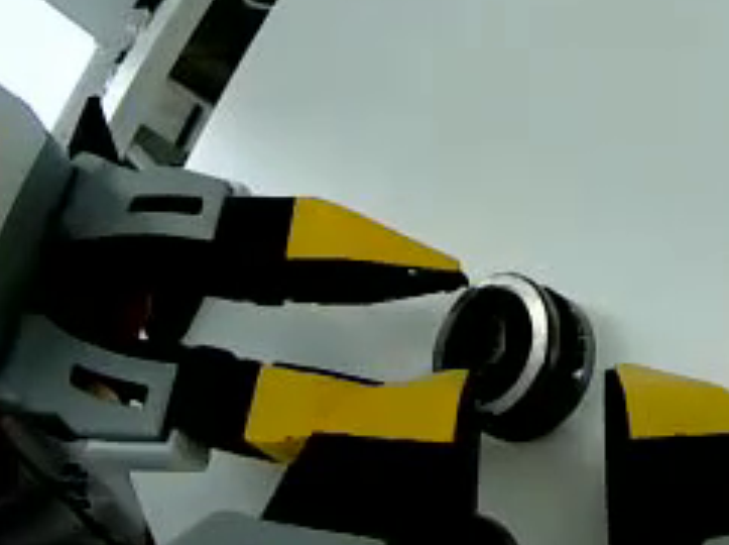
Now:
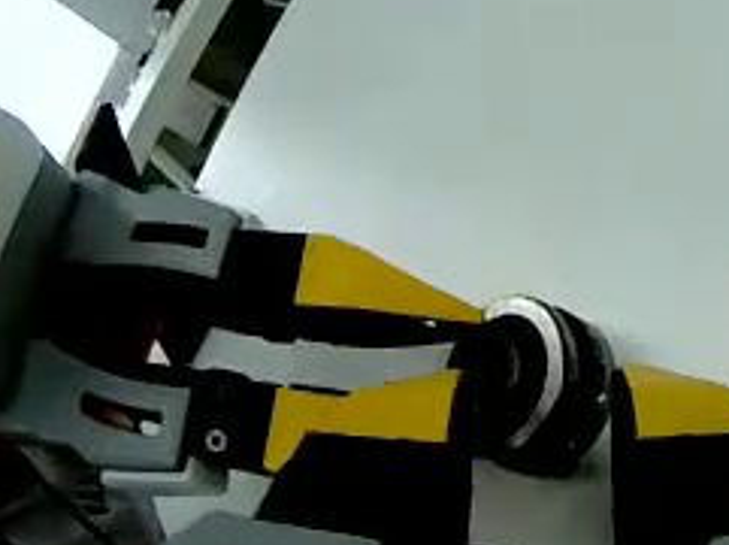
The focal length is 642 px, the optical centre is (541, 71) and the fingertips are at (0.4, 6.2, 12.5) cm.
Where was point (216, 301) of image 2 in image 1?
[210, 264]
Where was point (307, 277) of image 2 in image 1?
[296, 237]
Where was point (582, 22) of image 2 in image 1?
[571, 21]
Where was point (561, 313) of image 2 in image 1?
[547, 291]
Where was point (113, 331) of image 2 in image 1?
[107, 305]
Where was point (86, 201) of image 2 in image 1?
[83, 180]
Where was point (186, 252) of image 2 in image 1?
[182, 219]
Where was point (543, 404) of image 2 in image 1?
[526, 374]
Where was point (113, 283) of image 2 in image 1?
[109, 254]
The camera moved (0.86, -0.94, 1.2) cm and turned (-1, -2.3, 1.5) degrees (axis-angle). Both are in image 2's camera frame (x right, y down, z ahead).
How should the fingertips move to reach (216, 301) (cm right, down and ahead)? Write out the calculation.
In image 1: (210, 264)
Lens distortion: too large to triangulate
Depth ~ 14.2 cm
Right of the camera ~ -8.3 cm
Down from the camera ~ 5.9 cm
Offset = (right, down, depth) - fingertips = (-8.3, 5.9, 14.2) - (0.4, 6.2, 12.5) = (-8.7, -0.3, 1.7) cm
Is that point where the fingertips would close? no
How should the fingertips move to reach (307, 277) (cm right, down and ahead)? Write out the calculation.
In image 1: (296, 237)
Lens distortion: too large to triangulate
Depth ~ 14.1 cm
Right of the camera ~ -5.6 cm
Down from the camera ~ 4.9 cm
Offset = (right, down, depth) - fingertips = (-5.6, 4.9, 14.1) - (0.4, 6.2, 12.5) = (-6.0, -1.3, 1.6) cm
Is that point where the fingertips would close? no
